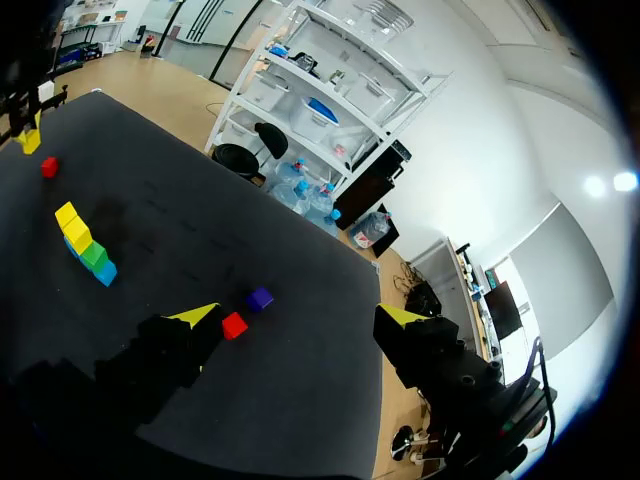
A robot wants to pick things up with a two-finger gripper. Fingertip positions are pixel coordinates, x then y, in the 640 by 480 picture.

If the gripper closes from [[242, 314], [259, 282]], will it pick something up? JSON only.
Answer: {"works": true}

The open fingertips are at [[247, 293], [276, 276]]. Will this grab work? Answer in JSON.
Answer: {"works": false, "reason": "finger_hits_object"}

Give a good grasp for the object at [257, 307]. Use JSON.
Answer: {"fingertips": [[246, 289], [266, 312]]}

